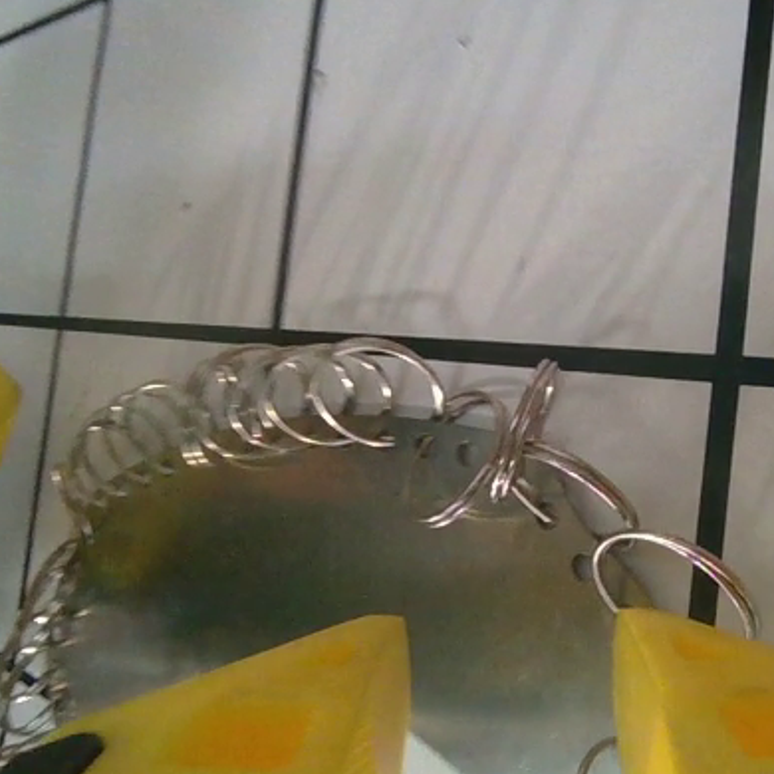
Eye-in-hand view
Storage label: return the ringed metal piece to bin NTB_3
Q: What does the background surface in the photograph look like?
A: It is a pale surface divided by dark straight lines into a grid-like pattern.
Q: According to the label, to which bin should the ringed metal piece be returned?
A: NTB_3
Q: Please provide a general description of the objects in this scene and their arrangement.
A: A flat metal piece with a curved, perforated edge lies in front of the gripper. Numerous metal rings are threaded along that edge, crowded together towards the left and more widely spaced towards the right. Two gripper fingers extend into view from below, partly covering the metal piece.
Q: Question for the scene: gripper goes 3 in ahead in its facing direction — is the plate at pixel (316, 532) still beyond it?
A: Nope
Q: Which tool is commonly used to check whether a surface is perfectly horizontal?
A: A spirit level
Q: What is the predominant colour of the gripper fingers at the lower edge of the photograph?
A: Yellow
